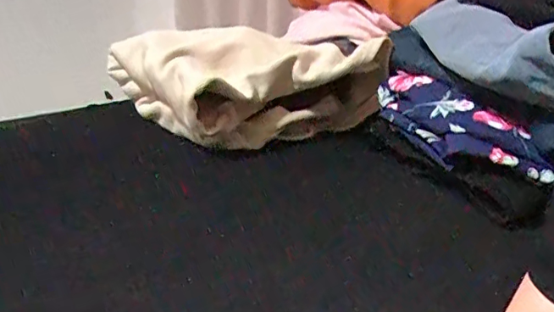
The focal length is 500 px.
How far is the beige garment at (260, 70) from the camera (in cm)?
62.0
